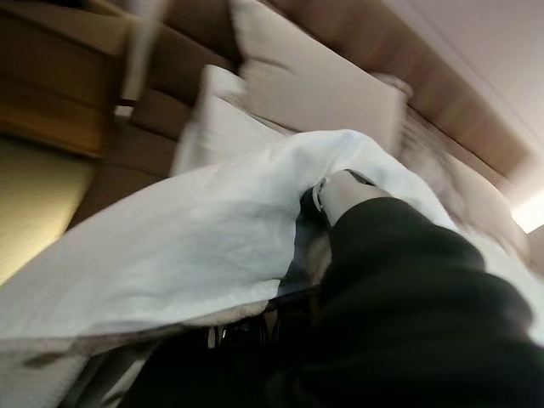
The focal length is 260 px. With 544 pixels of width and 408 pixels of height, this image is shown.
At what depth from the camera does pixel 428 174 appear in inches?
35.21

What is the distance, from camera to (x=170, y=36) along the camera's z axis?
79.4cm

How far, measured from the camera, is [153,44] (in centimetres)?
79.7

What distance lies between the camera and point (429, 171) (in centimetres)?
89.5

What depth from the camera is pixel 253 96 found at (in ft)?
2.258

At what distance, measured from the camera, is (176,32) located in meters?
0.793

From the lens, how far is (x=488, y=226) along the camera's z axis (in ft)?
3.443

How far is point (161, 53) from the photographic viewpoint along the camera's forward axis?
0.808 meters
